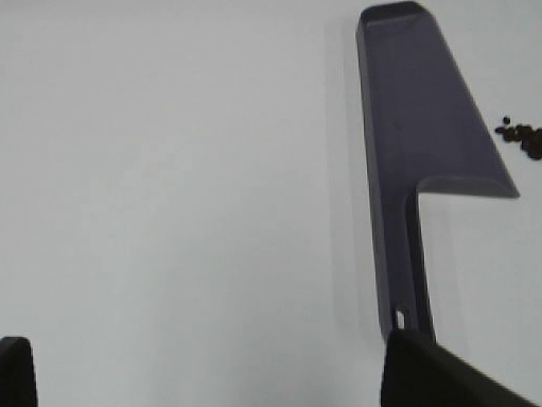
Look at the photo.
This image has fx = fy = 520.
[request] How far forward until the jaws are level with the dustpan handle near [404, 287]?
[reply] About 0.204 metres.
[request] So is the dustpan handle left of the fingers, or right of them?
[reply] My answer: right.
